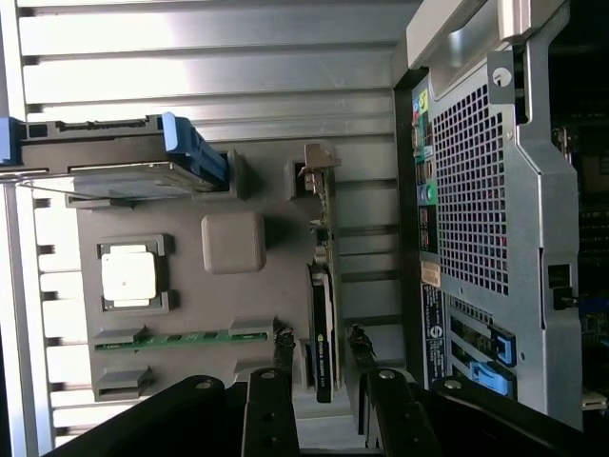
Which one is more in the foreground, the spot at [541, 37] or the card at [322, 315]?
spot at [541, 37]
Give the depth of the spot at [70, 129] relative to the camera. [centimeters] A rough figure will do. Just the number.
16
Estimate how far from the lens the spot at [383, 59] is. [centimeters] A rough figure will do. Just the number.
32
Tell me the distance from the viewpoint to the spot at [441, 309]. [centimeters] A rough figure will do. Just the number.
31
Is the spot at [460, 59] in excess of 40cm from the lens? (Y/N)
N
